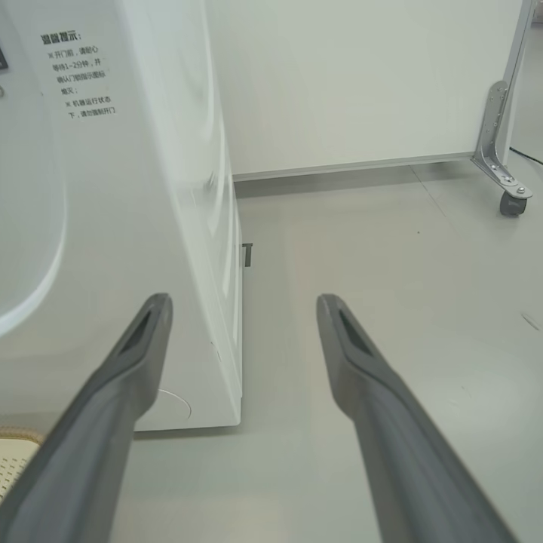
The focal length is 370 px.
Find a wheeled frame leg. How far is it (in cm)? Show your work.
Position in the image: (516, 194)
Edge pixels: (486, 104), (511, 216)
Span in pixels = √((511 − 486)² + (216 − 104)²) = 115 px
True span ≈ 24.2 cm
Depth = focal length × true span / span in pixels = 370 × 24.2 / 115 = 77.9 cm
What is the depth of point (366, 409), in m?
0.072
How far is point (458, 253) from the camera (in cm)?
68.9
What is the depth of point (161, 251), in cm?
27.9
